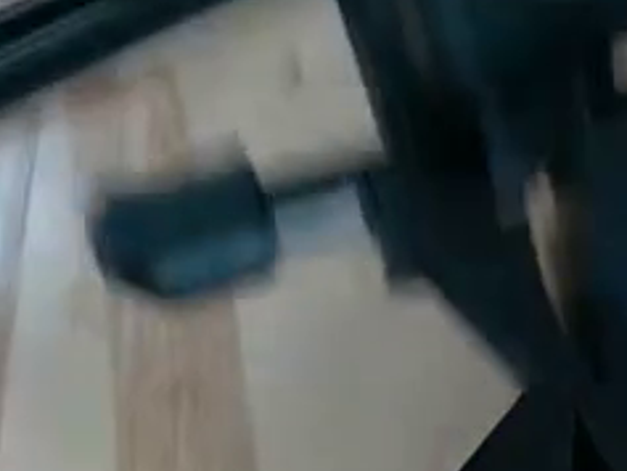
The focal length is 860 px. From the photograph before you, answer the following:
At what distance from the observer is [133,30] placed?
47.5 cm

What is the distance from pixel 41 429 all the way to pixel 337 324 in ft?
0.351

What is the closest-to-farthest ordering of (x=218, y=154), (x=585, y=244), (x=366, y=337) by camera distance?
(x=585, y=244), (x=366, y=337), (x=218, y=154)

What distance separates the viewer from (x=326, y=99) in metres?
0.367

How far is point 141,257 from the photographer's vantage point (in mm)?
175

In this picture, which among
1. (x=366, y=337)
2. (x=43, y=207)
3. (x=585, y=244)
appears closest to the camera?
(x=585, y=244)

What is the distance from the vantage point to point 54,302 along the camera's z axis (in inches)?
13.88

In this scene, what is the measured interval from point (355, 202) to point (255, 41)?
0.258m

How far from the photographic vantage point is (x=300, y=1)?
1.427 ft

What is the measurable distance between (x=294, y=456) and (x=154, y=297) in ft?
0.292

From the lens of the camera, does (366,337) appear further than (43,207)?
No

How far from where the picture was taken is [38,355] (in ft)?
1.097

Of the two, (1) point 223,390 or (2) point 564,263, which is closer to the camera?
(2) point 564,263

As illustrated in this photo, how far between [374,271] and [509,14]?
0.153 meters

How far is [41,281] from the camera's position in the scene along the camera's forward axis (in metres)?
0.366

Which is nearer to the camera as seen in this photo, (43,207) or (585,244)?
(585,244)

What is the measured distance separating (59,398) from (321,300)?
0.097m

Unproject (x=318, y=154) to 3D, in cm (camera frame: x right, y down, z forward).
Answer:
(0.4, -3.1, 34.3)

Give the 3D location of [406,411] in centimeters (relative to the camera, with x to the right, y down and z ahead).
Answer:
(2.7, 5.0, 24.2)

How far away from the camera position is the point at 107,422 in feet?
0.965

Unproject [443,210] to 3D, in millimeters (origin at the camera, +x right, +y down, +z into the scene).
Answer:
(27, -5, 179)

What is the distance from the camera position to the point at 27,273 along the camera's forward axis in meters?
0.375

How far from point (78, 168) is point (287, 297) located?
160 millimetres
